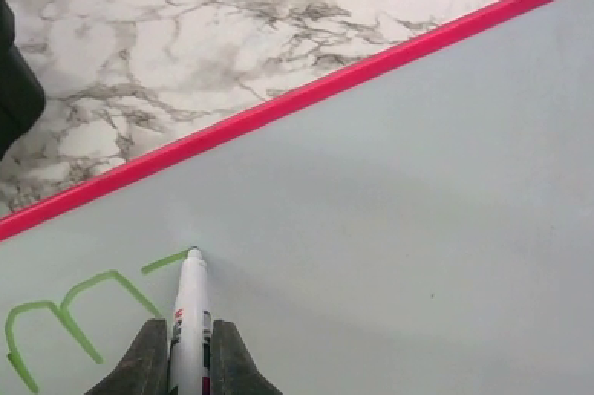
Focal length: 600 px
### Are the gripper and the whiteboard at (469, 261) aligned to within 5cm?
No.

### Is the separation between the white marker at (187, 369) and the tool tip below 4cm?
Yes.

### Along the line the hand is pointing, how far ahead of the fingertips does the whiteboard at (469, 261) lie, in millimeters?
51mm.

